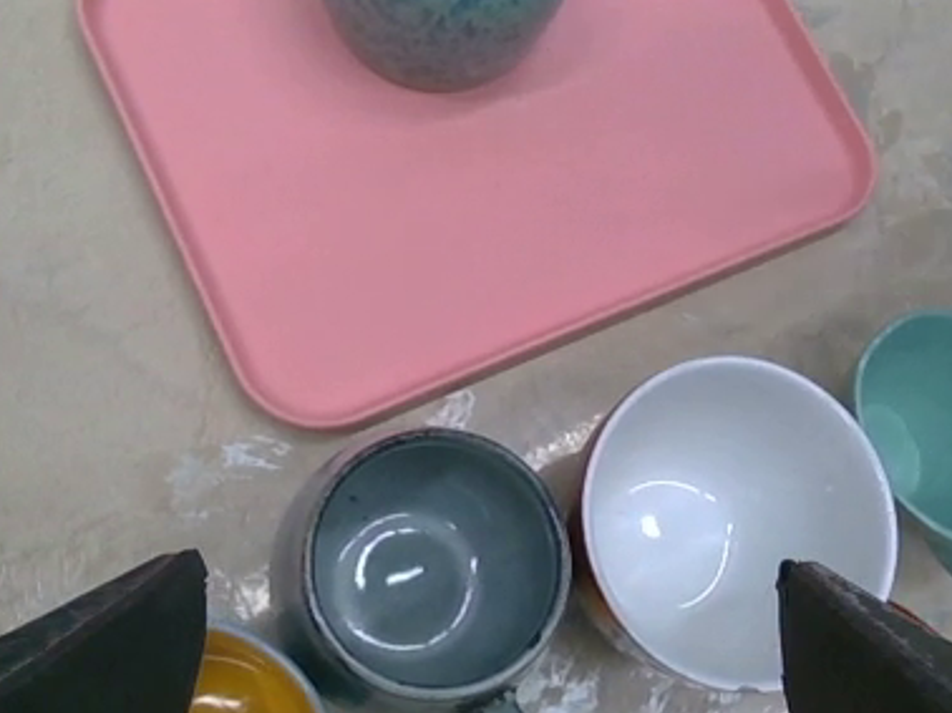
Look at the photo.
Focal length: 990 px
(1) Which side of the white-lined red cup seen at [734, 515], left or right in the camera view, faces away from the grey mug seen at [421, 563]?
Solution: Right.
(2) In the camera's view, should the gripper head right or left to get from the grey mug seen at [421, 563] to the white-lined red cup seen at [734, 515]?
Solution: Right.
